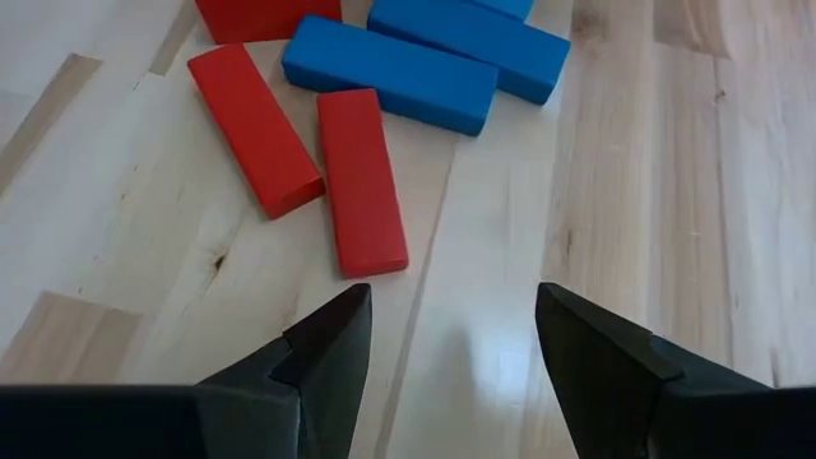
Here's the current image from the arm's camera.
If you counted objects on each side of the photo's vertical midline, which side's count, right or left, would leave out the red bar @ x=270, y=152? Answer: Right
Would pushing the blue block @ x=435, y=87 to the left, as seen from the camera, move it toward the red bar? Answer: Yes
